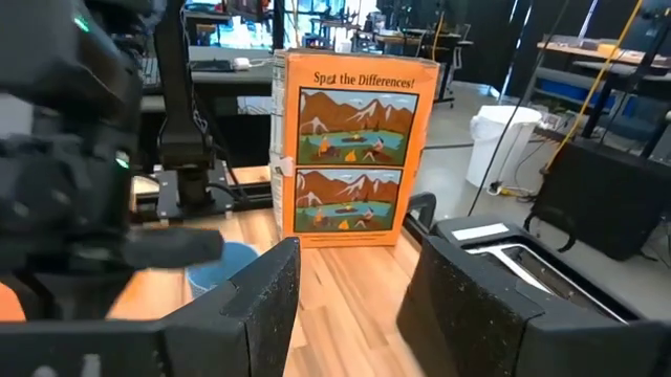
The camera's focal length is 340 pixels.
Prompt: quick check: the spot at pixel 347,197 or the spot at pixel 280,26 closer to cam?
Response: the spot at pixel 347,197

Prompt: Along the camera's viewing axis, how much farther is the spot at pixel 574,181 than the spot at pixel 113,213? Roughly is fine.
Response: 6 ft

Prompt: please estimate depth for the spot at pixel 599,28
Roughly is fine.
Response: 13 ft

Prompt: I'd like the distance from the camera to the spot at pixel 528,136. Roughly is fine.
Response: 8 ft

